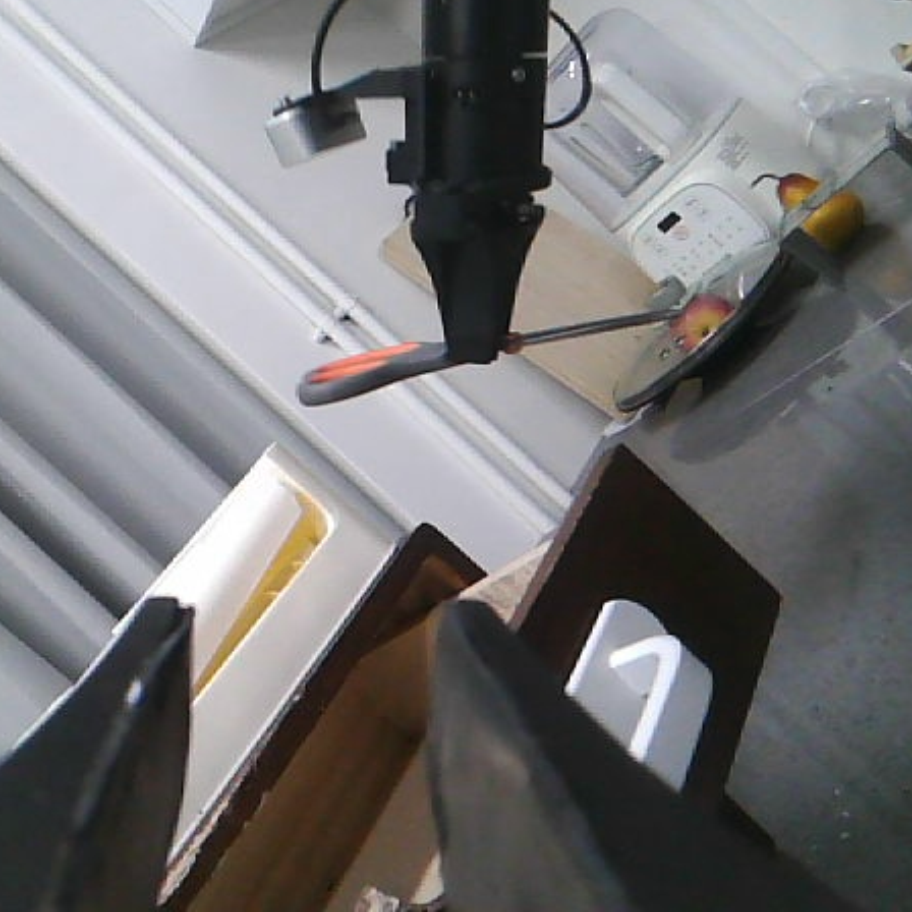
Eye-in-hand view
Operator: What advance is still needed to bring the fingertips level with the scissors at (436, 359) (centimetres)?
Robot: 35.5 centimetres
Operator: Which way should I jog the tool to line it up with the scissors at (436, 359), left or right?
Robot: right
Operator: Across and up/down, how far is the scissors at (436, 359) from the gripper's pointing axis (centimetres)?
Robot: right by 6.5 centimetres and down by 8.5 centimetres
